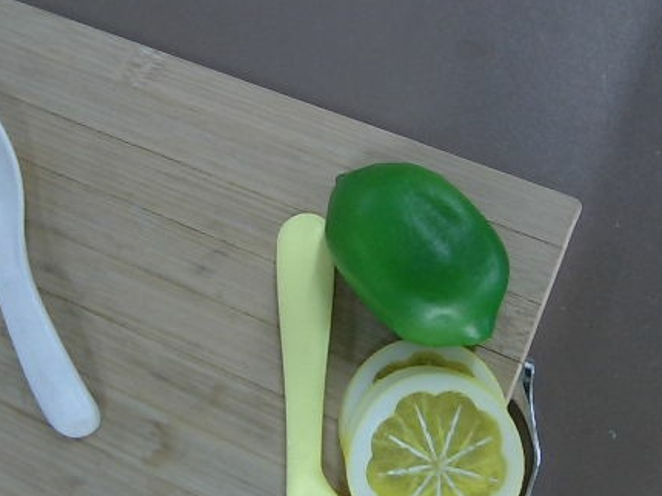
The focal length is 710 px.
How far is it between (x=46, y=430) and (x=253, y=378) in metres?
0.083

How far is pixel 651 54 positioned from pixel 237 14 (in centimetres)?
17.7

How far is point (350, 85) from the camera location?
303 mm

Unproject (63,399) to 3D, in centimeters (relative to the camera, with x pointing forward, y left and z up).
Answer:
(26.6, 9.8, -5.6)

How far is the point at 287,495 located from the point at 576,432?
0.109 meters

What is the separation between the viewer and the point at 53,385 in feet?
0.873

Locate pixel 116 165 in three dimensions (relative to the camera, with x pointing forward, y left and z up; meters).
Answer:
(0.297, 0.088, 0.034)

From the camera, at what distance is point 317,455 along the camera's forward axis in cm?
25.1

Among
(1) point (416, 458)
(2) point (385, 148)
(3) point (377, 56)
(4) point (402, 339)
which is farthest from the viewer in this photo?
(3) point (377, 56)

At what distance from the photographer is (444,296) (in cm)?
22.2

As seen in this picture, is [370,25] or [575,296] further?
[370,25]

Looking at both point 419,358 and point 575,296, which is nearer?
point 419,358

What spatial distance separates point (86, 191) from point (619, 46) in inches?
8.94

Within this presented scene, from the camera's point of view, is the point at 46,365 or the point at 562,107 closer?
the point at 46,365

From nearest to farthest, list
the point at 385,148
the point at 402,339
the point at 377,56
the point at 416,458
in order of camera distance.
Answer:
the point at 416,458 < the point at 402,339 < the point at 385,148 < the point at 377,56

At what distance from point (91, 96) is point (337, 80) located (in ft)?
0.341

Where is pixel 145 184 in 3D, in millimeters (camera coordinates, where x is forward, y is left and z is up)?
(293, 75, 26)

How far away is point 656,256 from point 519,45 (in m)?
0.103

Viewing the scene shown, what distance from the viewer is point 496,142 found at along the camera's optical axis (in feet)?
0.946

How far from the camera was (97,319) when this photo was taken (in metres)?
0.284

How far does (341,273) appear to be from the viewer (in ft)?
0.802

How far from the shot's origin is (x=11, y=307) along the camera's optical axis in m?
0.272

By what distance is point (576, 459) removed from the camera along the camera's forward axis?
25.9 cm
